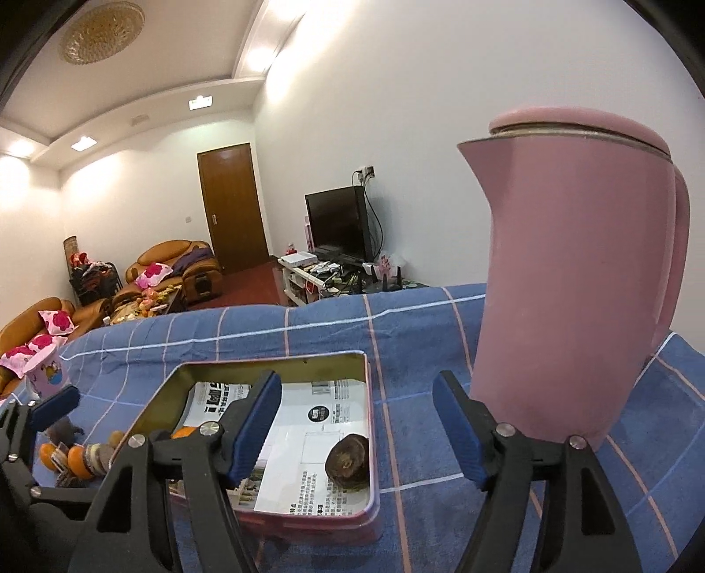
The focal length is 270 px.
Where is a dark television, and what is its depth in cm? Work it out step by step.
Pixel: (336, 211)
Endpoints: (333, 189), (343, 254)
Size in the image = √((343 - 333)² + (254 - 189)²) = 66 px
Actual size ≈ 42.7 cm
Distance = focal length · actual size / size in the image = 270 · 42.7 / 66 = 174.7 cm
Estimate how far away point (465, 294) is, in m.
0.277
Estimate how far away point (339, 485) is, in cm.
14.5
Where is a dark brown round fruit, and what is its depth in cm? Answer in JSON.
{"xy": [348, 458], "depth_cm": 15.1}
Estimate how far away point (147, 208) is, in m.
3.026
